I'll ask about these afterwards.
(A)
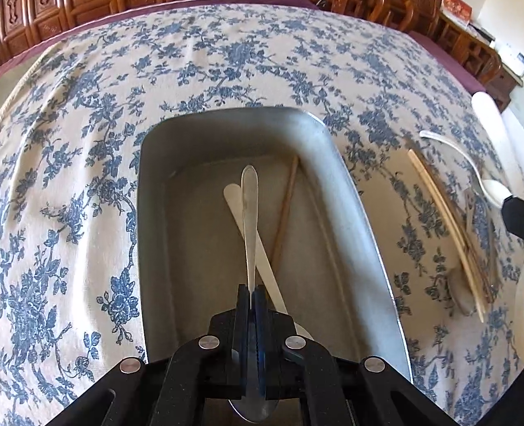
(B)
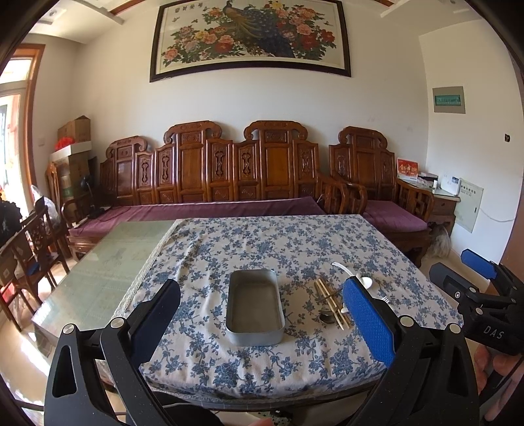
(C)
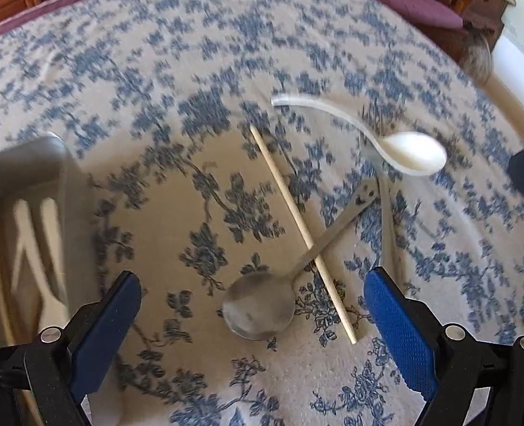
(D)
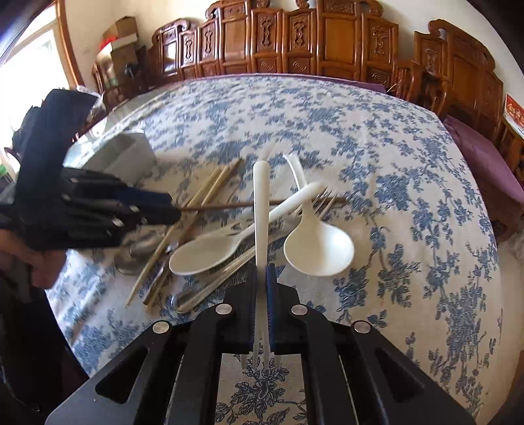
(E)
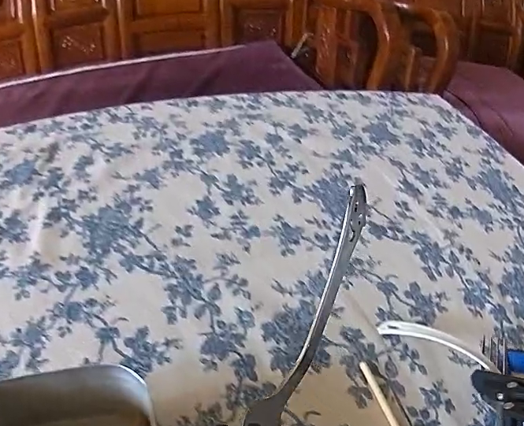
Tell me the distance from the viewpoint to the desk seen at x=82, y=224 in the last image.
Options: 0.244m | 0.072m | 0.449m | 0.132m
0.449m
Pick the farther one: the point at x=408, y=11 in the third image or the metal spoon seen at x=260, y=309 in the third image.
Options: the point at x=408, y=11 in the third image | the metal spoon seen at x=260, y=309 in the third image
the point at x=408, y=11 in the third image
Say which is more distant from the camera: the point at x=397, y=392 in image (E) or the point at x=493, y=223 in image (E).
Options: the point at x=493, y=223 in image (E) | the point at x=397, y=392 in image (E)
the point at x=493, y=223 in image (E)
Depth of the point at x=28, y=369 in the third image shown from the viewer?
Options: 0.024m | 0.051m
0.051m
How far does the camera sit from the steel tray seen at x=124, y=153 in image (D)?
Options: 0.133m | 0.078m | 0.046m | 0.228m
0.228m
